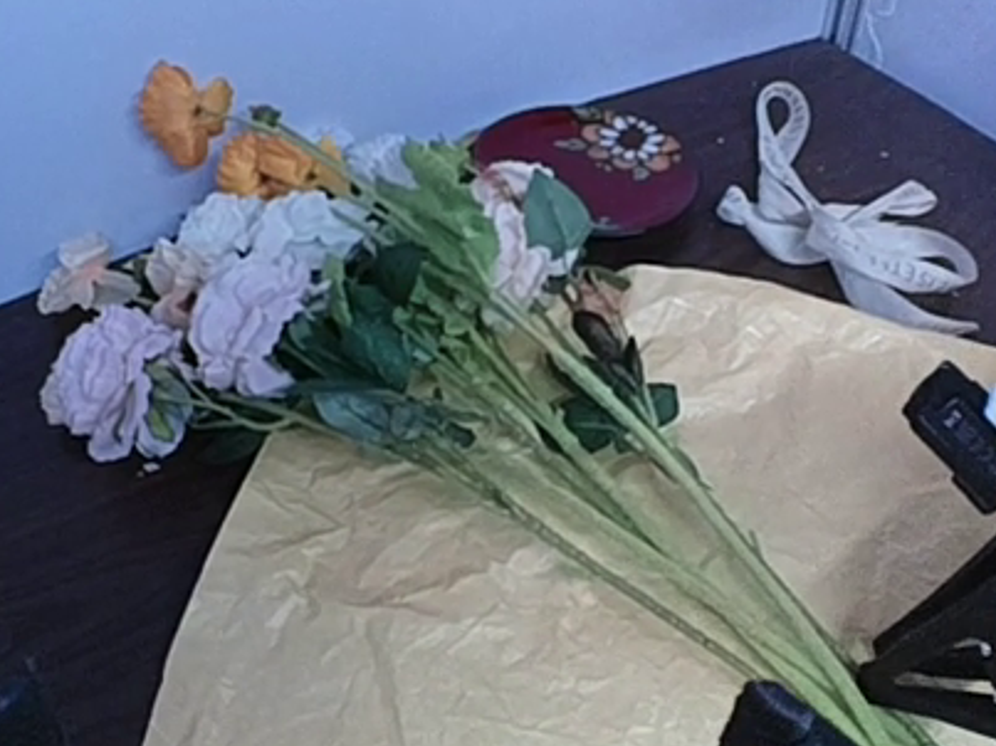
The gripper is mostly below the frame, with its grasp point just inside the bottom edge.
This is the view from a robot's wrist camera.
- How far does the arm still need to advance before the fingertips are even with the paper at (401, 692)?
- ~156 mm
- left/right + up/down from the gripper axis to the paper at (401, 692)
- 5 mm to the right, then 181 mm down
